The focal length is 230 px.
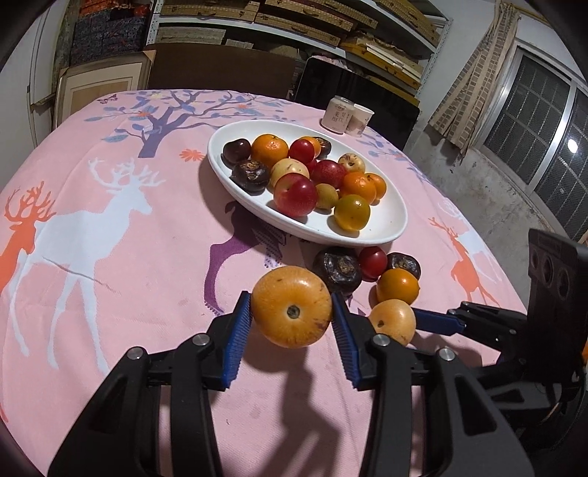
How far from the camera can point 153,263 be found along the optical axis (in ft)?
0.472

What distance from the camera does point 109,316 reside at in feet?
0.341

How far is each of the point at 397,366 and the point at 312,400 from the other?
3.29 inches

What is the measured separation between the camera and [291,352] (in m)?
0.137

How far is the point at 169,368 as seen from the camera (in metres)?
0.065

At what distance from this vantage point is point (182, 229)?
0.174 metres

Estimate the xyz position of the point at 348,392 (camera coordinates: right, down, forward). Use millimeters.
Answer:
(39, 102, 126)

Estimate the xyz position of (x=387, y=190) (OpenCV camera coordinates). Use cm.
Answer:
(14.1, -7.4, 30.2)

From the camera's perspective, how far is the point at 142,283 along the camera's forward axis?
131 millimetres

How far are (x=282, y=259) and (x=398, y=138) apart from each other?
70.74 inches

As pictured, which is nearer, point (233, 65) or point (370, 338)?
point (370, 338)

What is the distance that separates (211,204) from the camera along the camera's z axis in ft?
0.667

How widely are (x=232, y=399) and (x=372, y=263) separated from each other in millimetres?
159

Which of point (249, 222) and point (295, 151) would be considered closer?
point (249, 222)

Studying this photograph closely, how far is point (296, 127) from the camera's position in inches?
13.28

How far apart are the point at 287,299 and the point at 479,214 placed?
1629 mm

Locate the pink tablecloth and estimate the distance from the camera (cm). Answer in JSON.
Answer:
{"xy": [110, 294], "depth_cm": 11.4}

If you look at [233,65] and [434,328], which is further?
[233,65]
